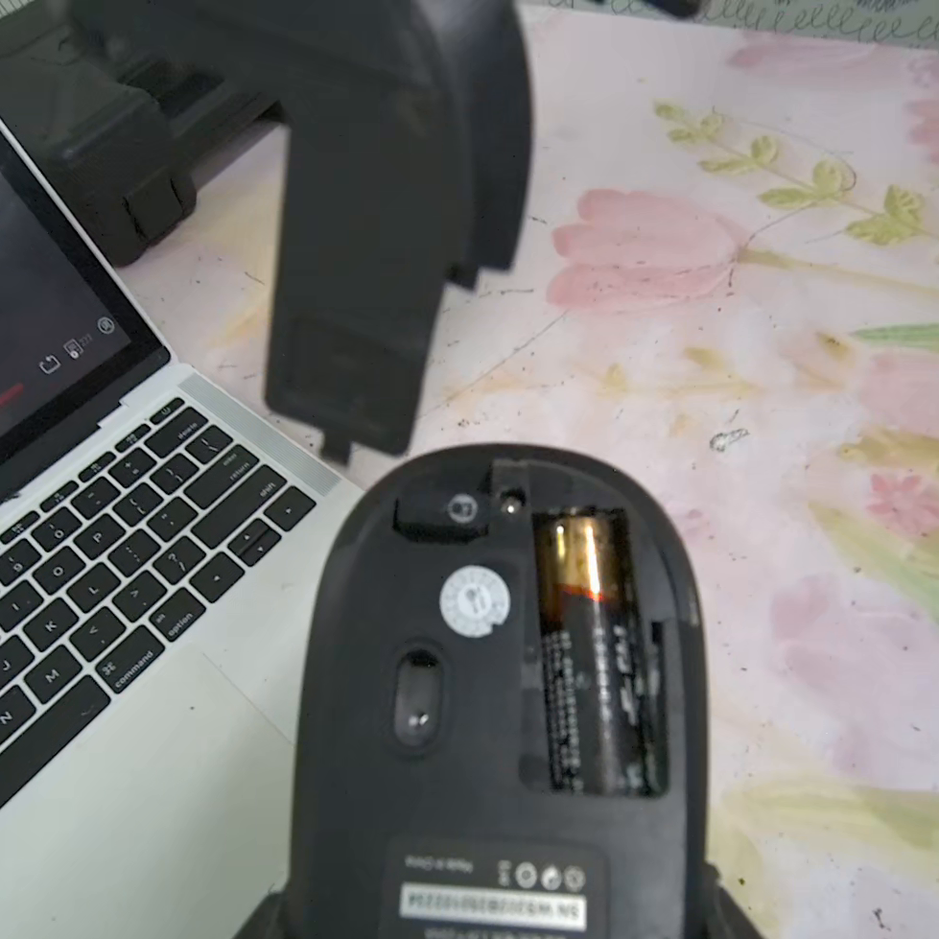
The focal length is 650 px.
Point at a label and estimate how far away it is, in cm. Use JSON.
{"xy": [498, 907], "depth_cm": 7.9}
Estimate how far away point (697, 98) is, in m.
0.417
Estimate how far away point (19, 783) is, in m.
0.216
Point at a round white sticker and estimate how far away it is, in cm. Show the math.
Position in the image: (474, 601)
Opposite edges: (445, 623), (501, 579)
Apparent size = sqrt((501 - 445)**2 + (623 - 579)**2) = 71 px
Real size ~ 1.0 cm
Distance = focal length * real size / apparent size = 650 * 1.0 / 71 = 9.2 cm
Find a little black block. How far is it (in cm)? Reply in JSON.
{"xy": [429, 510], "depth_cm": 9.9}
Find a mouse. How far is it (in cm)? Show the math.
Position in the image: (498, 798)
Opposite edges: (294, 789), (705, 807)
Apparent size = sqrt((705 - 294)**2 + (807 - 789)**2) = 411 px
Real size ~ 5.4 cm
Distance = focal length * real size / apparent size = 650 * 5.4 / 411 = 8.5 cm
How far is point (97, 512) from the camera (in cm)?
27.2
